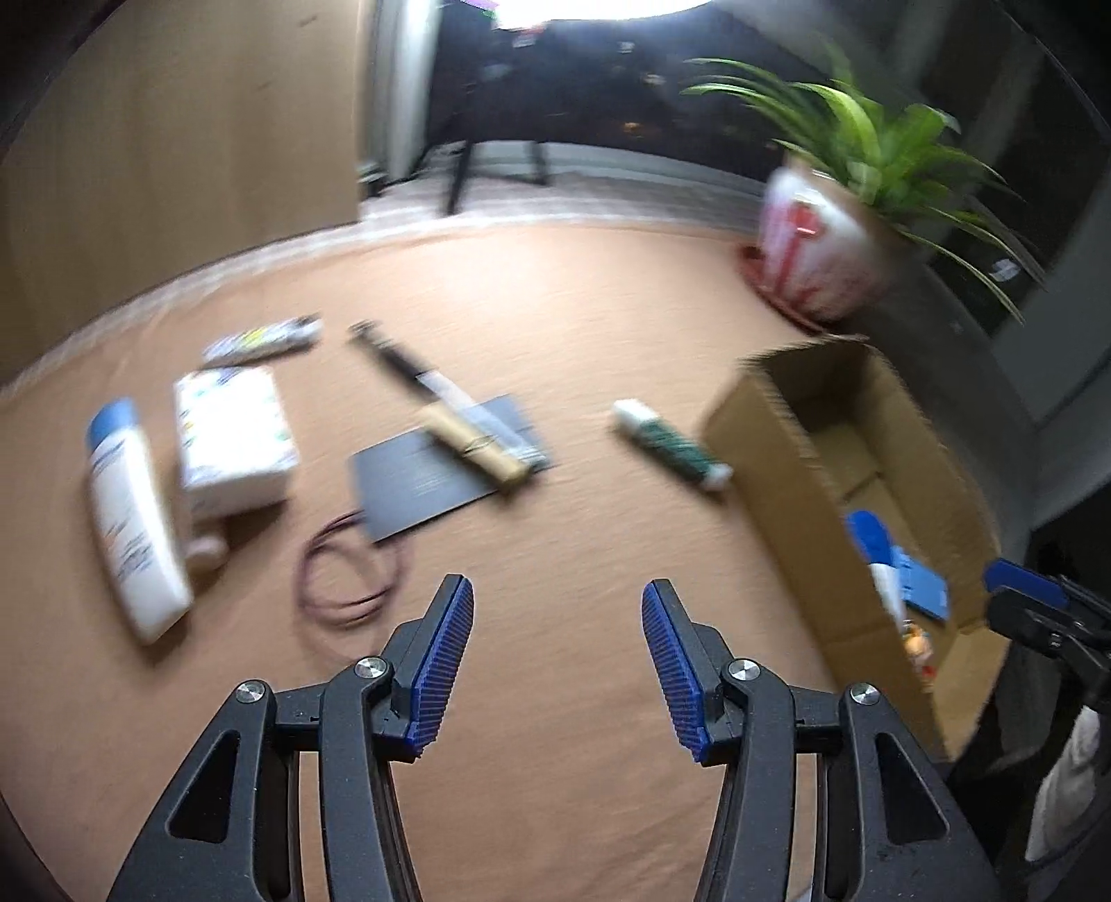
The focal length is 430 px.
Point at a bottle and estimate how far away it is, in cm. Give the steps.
Position in the image: (638, 421)
Endpoints: (613, 404), (725, 486)
Apparent span = √((725 − 613)² + (486 − 404)²) = 139 px
True span ≈ 7.7 cm
Distance = focal length × true span / apparent span = 430 × 7.7 / 139 = 23.8 cm
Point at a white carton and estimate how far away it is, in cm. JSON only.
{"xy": [237, 446], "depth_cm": 15.0}
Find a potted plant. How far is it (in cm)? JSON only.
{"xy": [862, 177], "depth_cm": 23.5}
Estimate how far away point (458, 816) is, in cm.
12.8
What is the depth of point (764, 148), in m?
0.545
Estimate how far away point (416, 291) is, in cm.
26.7
